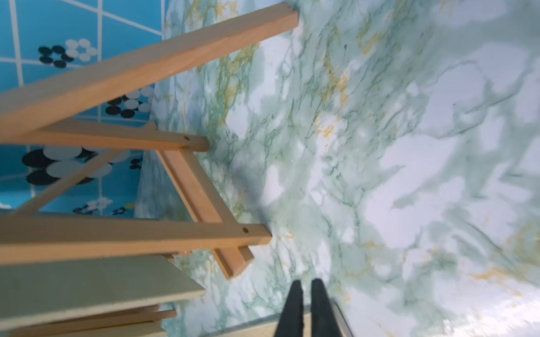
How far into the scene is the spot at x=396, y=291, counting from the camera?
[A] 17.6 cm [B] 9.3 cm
[A] 17.6 cm
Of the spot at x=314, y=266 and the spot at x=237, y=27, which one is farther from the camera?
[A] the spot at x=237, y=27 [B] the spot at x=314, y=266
[B] the spot at x=314, y=266
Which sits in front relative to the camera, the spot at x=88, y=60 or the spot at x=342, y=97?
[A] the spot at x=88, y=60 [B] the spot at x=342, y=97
[B] the spot at x=342, y=97
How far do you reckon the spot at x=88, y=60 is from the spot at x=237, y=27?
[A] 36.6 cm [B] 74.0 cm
[A] 36.6 cm
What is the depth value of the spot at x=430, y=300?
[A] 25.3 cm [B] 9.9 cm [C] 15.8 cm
[C] 15.8 cm
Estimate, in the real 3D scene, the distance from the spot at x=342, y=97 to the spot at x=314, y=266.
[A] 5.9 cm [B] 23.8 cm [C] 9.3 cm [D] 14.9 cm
[D] 14.9 cm
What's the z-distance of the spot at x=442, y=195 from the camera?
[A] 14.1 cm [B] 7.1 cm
[A] 14.1 cm
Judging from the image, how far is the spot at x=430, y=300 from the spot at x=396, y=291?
2.3 cm
